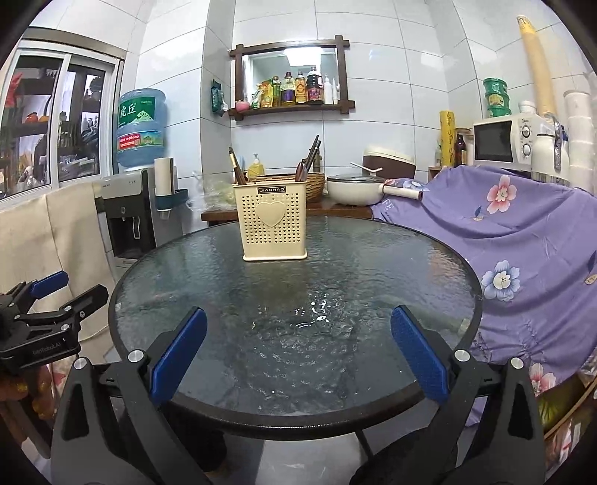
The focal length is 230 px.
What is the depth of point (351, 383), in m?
0.181
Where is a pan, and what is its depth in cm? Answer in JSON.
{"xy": [347, 189], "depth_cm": 96.2}
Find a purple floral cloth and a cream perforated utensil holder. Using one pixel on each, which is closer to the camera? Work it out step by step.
Purple floral cloth: pixel (475, 219), depth ≈ 68.0 cm
Cream perforated utensil holder: pixel (270, 207), depth ≈ 43.5 cm
Depths: 43.5 < 68.0
Closer to the camera: cream perforated utensil holder
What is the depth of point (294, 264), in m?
0.449
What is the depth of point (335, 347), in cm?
23.2
